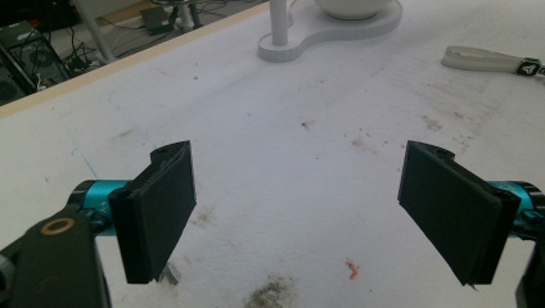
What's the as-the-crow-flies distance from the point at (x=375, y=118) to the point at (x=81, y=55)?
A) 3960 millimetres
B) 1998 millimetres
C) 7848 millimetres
B) 1998 millimetres

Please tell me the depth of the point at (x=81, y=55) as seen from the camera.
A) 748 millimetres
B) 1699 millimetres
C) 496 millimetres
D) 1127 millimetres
B) 1699 millimetres

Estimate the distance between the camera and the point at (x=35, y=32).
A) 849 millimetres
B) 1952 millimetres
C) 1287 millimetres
C) 1287 millimetres

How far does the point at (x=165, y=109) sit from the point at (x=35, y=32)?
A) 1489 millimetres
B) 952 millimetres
A) 1489 millimetres

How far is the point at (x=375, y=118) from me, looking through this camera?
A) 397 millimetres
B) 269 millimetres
B) 269 millimetres

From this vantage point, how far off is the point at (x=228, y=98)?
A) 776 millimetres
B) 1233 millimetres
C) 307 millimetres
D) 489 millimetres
C) 307 millimetres

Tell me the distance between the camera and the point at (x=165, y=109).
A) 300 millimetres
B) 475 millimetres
A) 300 millimetres

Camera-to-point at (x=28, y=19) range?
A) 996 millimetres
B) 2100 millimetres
B) 2100 millimetres

